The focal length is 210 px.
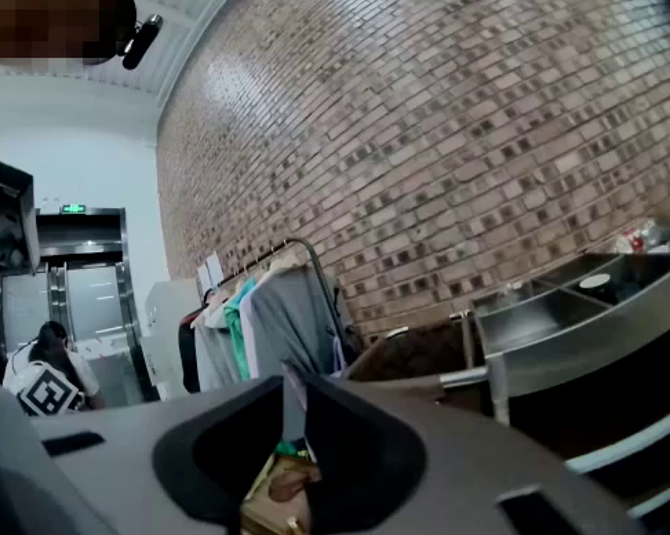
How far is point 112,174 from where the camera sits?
6.540 ft

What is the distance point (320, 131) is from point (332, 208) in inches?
16.65

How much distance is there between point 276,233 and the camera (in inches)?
45.90

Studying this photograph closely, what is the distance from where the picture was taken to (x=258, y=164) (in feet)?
3.961

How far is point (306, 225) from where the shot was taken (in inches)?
41.32

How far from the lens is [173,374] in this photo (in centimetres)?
132.8

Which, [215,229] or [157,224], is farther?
[157,224]

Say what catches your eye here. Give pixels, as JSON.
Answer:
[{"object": "low wooden stand", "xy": [268, 508]}, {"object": "cart", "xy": [599, 312]}]

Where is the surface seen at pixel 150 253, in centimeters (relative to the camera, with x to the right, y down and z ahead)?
(-265.3, -22.2, 228.8)

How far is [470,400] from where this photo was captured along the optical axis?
0.290 metres

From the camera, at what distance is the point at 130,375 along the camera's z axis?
1.705 metres

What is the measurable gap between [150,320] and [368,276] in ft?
7.507

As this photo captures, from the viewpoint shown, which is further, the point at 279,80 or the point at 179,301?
the point at 179,301

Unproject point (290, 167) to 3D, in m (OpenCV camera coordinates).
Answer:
(-0.236, -0.563, 1.074)

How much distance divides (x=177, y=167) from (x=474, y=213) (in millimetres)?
3026

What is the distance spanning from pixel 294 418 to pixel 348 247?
0.704 metres

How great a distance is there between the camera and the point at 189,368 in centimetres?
93.1
